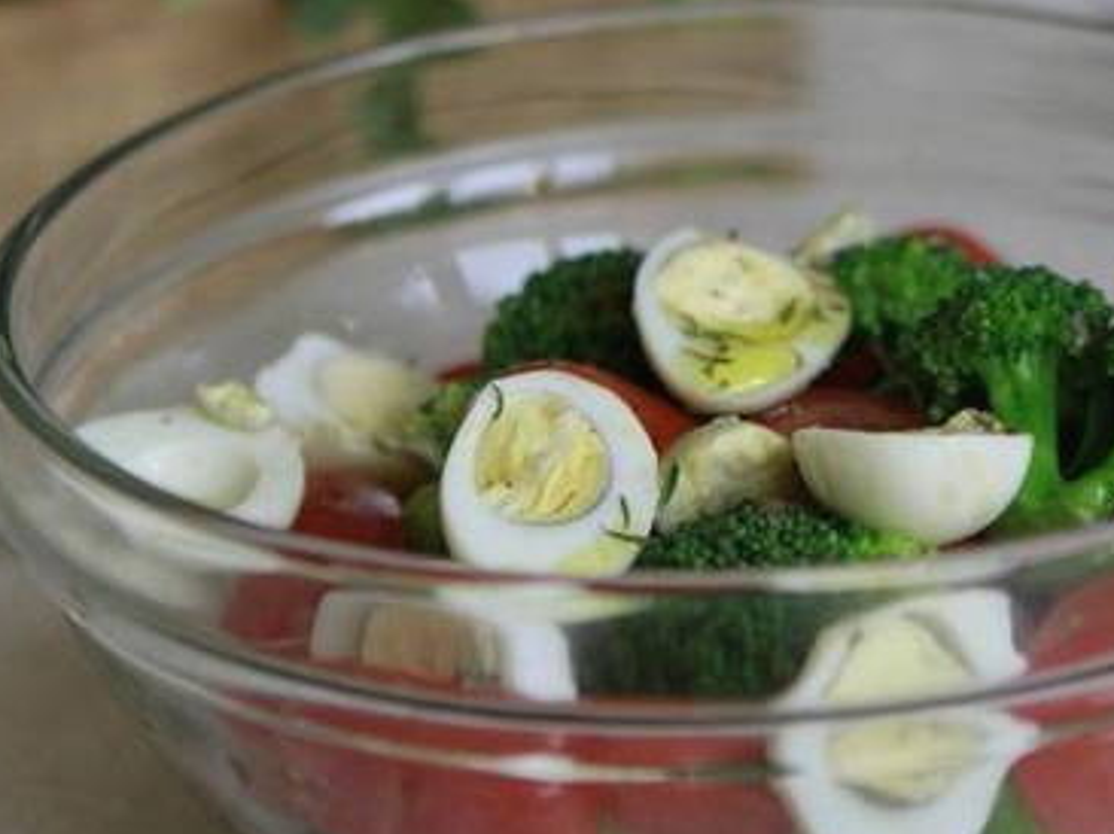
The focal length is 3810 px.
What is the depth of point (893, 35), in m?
0.629
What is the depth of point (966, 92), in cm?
63.9
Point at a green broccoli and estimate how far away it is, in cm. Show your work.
Pixel: (732, 619)
Endpoints: (582, 689), (896, 534)
Apparent size = √((896 - 582)² + (689 - 534)²) = 350 px
Actual size ≈ 3.9 cm
Distance from the camera = focal length × actual size / apparent size = 3810 × 3.9 / 350 = 42.5 cm
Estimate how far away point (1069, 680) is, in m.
0.440
